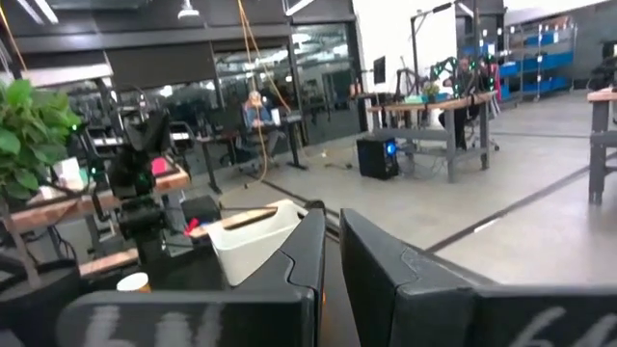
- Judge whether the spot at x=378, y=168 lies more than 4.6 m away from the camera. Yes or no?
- No
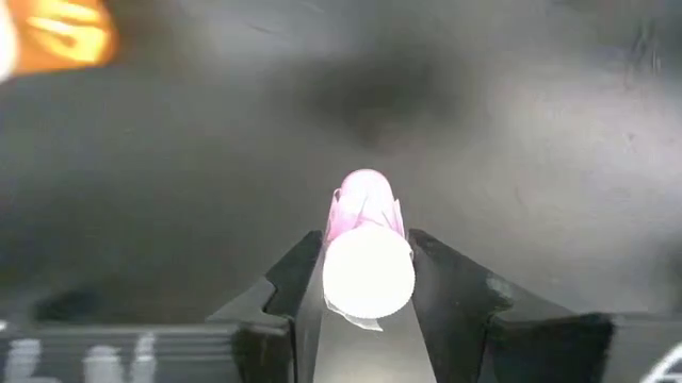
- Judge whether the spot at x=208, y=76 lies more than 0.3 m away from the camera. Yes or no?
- No
